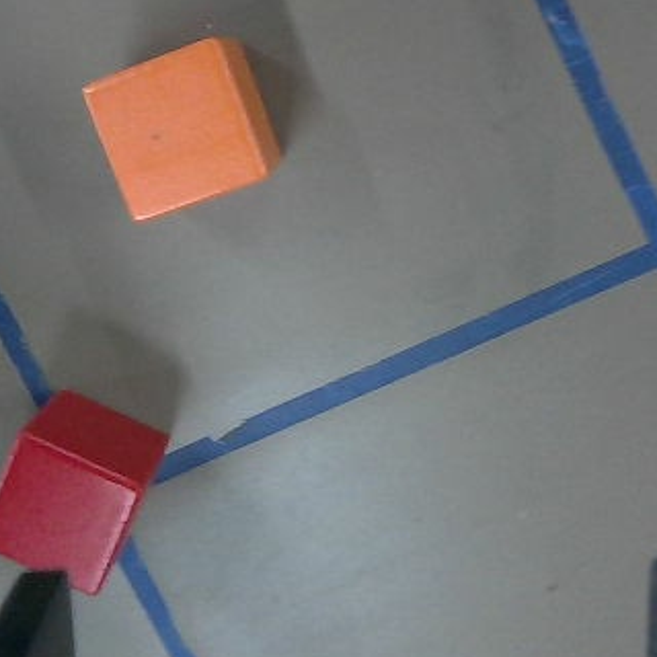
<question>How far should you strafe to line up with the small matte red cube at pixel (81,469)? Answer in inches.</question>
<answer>left: 3.3</answer>
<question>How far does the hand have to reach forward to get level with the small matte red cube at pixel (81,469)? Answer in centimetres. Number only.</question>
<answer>17.5</answer>
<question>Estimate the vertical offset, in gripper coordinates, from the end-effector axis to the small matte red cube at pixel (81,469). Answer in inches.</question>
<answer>down: 1.7</answer>
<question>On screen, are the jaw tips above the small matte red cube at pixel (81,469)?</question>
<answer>no</answer>
